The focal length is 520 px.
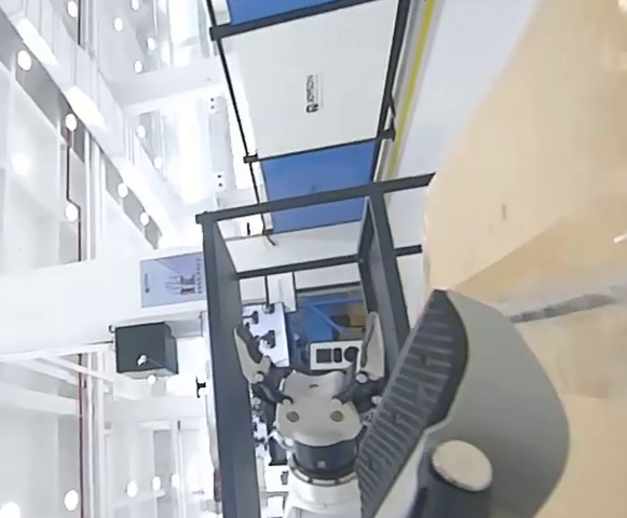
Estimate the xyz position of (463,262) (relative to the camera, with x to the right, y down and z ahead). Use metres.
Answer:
(0.091, 0.005, 0.360)

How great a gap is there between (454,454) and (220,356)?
0.92 metres

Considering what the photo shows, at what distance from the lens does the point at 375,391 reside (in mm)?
468

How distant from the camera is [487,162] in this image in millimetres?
305

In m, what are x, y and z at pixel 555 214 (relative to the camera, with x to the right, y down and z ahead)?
(0.095, -0.016, 0.237)

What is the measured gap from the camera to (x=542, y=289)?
0.840 feet

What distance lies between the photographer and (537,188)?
249mm

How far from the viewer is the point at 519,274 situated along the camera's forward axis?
10.94 inches

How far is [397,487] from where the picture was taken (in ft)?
0.27

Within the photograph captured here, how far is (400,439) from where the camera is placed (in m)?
0.09

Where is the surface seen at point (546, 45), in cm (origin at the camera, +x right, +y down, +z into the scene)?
(8.8, -8.1, 22.6)

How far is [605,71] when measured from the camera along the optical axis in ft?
0.62

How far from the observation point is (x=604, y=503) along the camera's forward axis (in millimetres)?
228
